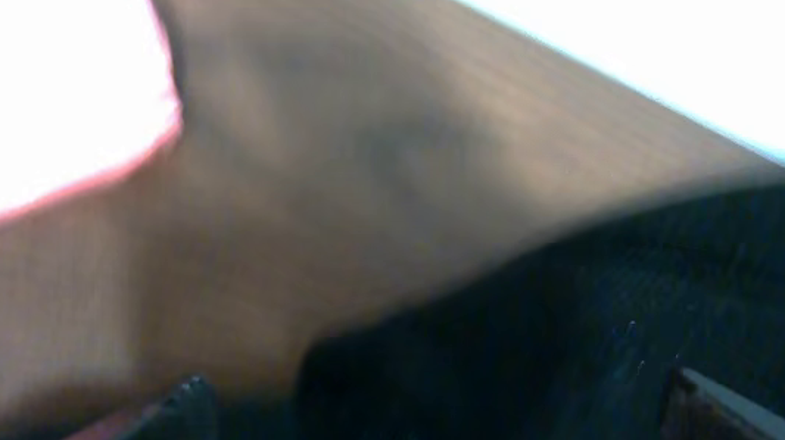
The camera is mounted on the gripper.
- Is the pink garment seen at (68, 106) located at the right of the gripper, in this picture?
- nope
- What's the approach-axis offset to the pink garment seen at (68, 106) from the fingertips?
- Roughly 2.9 in.
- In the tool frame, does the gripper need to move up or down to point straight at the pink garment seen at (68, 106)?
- Up.
